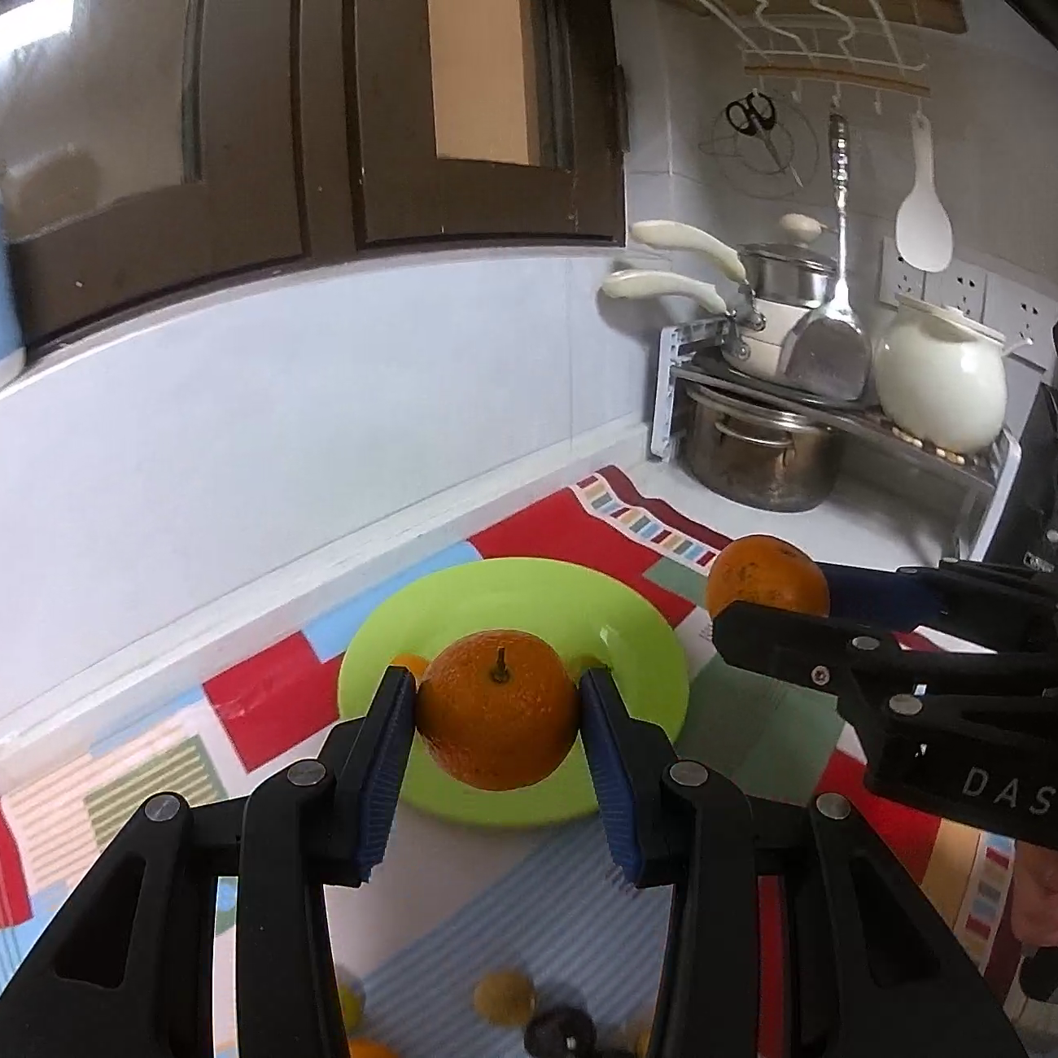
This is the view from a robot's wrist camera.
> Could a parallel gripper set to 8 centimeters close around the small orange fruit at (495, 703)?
yes
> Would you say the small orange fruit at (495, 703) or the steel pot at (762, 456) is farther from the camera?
the steel pot
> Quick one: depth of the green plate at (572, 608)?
35.0 centimeters
